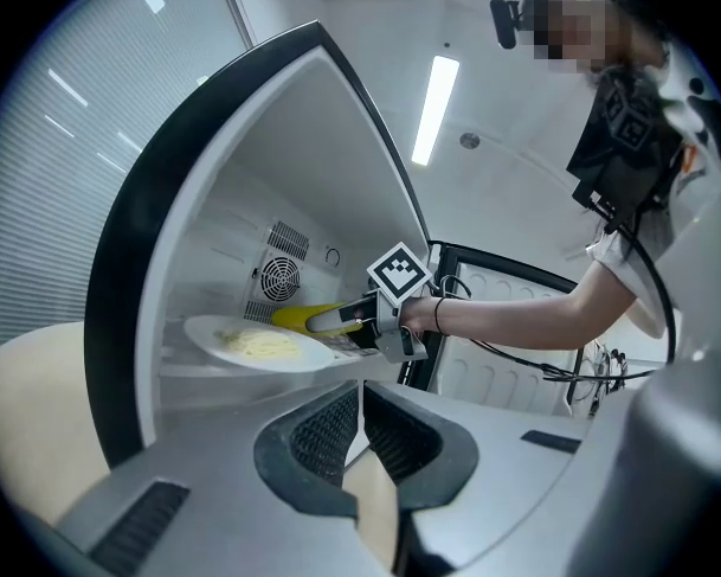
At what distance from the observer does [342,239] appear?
40.2 centimetres

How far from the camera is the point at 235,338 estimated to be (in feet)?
0.449

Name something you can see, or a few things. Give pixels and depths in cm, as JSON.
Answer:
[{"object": "plate", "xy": [257, 341], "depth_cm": 14.5}, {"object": "corn", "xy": [300, 319], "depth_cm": 27.6}]

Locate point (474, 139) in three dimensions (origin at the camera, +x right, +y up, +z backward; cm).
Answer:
(108.8, 143.2, -125.0)

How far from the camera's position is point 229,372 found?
0.100 meters

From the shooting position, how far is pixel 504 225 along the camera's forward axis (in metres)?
2.197

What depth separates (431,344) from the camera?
32.0 centimetres

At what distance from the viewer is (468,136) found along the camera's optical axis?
1264mm

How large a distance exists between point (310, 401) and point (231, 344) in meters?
0.097

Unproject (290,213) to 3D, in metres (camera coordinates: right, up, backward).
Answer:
(-0.127, 0.137, -0.302)

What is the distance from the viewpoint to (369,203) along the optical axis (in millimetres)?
253

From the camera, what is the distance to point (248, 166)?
0.197 m

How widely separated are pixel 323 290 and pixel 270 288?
0.140 meters

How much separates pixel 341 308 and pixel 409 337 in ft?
0.351

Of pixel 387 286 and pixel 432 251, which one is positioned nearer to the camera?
pixel 387 286

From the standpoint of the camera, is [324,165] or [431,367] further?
[431,367]

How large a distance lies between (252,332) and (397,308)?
6.79 inches
